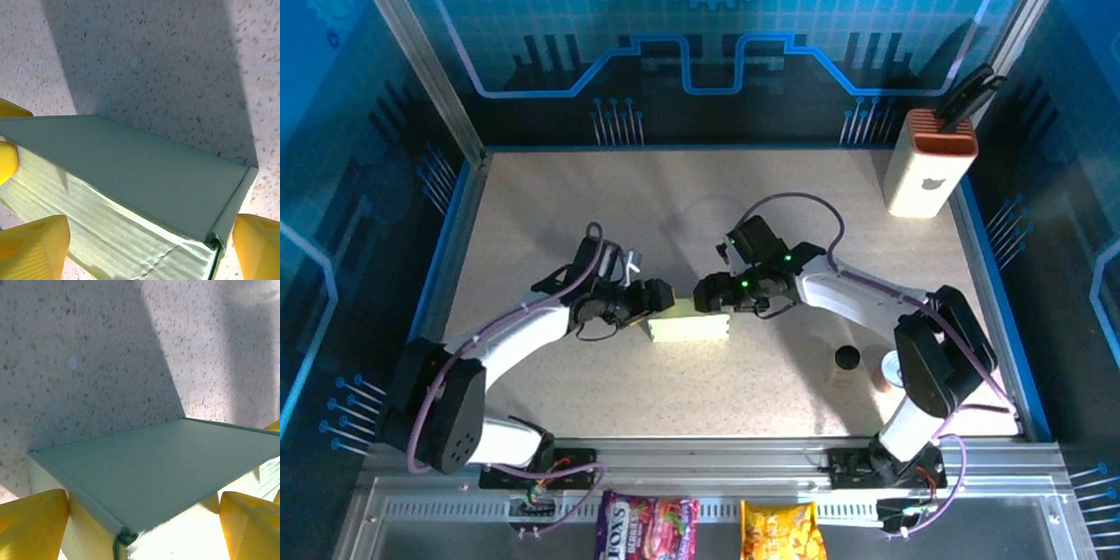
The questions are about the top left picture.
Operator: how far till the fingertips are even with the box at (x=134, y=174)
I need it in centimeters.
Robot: Approximately 2.4cm
